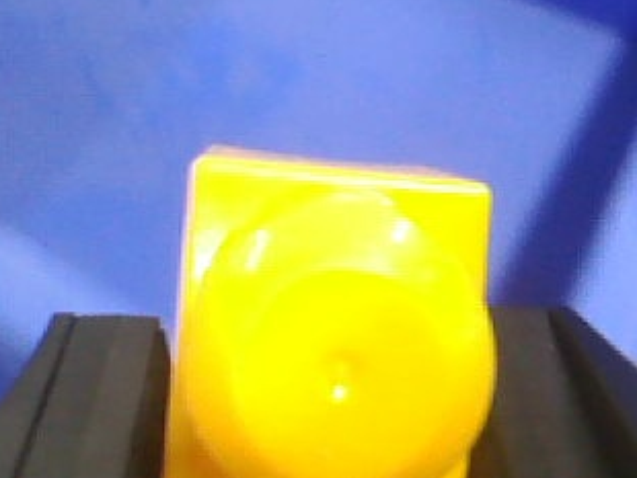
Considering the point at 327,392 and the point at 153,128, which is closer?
the point at 327,392

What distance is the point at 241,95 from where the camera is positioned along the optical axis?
472 millimetres

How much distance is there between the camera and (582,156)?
458mm

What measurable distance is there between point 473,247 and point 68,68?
39.8 centimetres

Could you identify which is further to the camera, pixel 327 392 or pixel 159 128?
pixel 159 128

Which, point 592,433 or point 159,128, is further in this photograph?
point 159,128

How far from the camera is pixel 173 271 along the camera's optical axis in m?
0.41

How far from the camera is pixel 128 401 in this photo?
10.4 centimetres

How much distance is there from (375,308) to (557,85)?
0.40 m

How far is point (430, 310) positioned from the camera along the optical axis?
102mm

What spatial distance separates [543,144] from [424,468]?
0.38m

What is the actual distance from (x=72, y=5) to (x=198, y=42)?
0.228 ft

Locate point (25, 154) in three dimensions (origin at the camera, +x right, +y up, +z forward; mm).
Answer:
(-129, 37, 450)

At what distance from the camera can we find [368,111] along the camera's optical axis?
47.0cm

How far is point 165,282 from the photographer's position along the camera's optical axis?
0.42m

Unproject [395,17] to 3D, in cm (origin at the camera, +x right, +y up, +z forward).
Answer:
(4.0, 11.1, 50.3)

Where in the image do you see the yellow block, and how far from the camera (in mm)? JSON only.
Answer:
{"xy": [335, 374], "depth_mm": 102}

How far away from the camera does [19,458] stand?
8.9cm
